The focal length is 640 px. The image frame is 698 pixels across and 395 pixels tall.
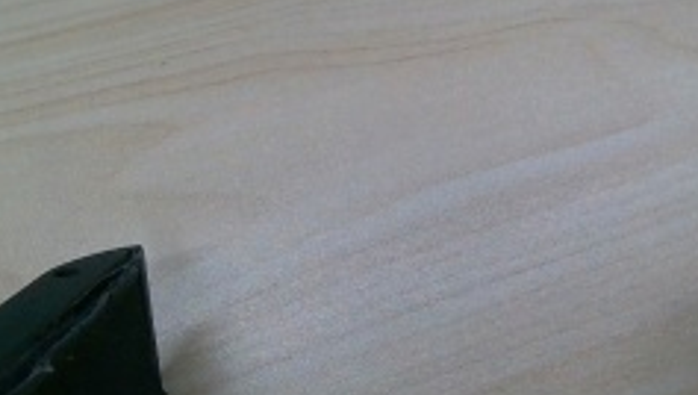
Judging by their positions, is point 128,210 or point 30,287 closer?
point 30,287

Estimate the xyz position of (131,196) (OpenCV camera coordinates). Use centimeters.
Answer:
(-3.7, 0.0, 11.4)

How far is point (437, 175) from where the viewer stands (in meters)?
0.112

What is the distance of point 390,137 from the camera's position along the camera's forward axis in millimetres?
116

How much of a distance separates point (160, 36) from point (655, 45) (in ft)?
0.322

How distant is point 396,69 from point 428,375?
0.197 ft

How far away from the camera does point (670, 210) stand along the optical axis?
10.5 centimetres

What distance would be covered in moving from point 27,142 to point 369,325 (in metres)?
0.072

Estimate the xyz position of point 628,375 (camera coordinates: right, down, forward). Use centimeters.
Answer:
(4.2, 2.7, 9.1)

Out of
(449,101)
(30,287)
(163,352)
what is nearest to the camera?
(30,287)

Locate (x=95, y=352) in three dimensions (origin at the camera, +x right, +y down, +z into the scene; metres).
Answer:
(-0.028, 0.018, 0.073)

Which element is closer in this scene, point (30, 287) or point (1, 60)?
point (30, 287)

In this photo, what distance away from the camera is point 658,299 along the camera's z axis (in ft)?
0.318

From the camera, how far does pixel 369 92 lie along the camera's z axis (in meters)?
0.122

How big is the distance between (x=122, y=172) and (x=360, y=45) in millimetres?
51

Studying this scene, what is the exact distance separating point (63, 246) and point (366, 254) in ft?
0.166

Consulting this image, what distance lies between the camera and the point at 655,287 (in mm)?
98

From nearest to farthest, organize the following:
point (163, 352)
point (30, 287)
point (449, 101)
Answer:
point (30, 287) < point (163, 352) < point (449, 101)

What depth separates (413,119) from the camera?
118 mm

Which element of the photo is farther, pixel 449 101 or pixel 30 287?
pixel 449 101

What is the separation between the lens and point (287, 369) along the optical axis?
0.096m

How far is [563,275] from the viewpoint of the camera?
100 mm
